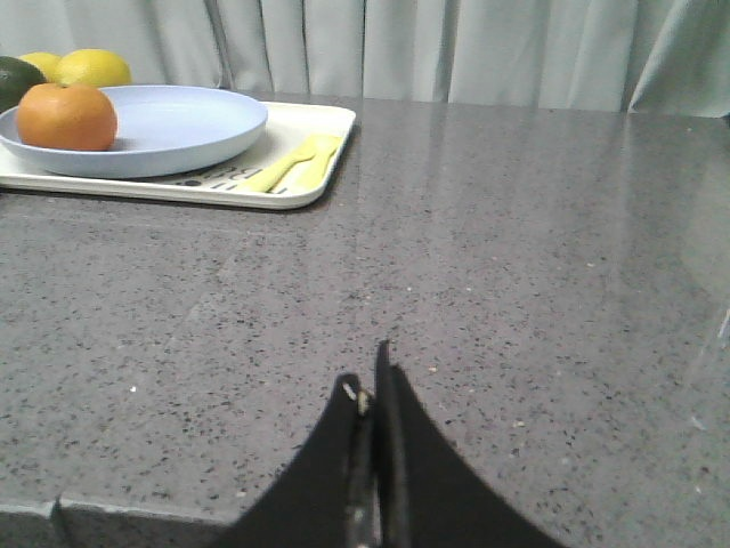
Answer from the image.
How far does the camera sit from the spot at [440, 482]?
Looks like 2.9 inches.
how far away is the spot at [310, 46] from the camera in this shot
Roughly 28.4 inches.
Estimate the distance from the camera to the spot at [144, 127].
It's 22.7 inches away.
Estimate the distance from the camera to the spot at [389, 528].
Estimated at 2.8 inches.
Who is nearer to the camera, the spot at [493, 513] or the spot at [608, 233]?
The closer one is the spot at [493, 513].
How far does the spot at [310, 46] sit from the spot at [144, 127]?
That's roughly 10.0 inches.
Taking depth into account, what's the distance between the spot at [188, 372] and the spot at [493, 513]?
Approximately 8.3 inches.
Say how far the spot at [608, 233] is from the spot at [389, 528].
Straight line: 14.5 inches.
